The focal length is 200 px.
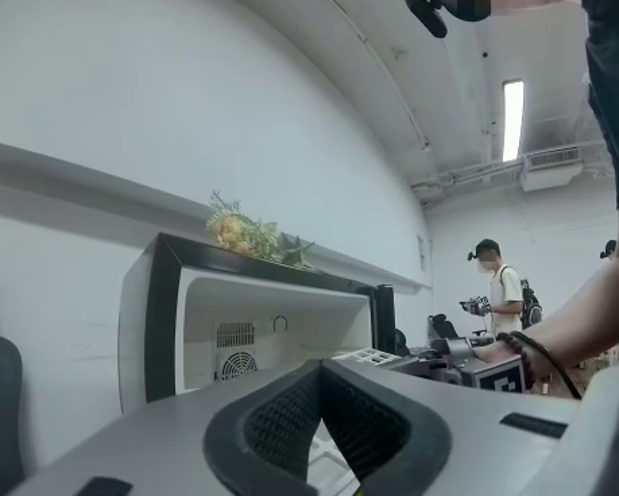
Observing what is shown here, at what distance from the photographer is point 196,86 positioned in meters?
0.66

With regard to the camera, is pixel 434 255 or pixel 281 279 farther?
pixel 434 255

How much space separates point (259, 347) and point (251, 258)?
0.31 m

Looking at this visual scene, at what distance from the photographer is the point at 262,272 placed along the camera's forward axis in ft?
0.65

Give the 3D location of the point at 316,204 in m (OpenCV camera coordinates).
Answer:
(0.035, -0.237, 1.088)

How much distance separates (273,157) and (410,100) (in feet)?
5.89

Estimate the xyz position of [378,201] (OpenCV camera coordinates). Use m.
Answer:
(0.608, -0.421, 1.739)

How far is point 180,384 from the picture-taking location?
4.65 inches

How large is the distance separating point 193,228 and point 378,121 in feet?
6.90

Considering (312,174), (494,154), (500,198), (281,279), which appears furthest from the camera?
(500,198)

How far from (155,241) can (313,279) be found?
18.3 centimetres

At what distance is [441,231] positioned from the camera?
10.054ft

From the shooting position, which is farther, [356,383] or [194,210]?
[194,210]

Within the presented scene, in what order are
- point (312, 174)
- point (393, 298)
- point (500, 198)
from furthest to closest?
1. point (500, 198)
2. point (312, 174)
3. point (393, 298)

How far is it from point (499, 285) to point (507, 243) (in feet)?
6.70

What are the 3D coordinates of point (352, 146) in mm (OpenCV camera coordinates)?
(346, -844, 1571)

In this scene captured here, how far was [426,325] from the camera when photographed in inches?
101.36

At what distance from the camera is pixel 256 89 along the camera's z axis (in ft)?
2.94

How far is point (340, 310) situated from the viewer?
0.44m

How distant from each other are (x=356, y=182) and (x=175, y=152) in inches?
48.34

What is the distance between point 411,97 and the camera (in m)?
1.67

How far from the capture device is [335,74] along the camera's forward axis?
1480 millimetres

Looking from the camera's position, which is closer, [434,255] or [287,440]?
[287,440]
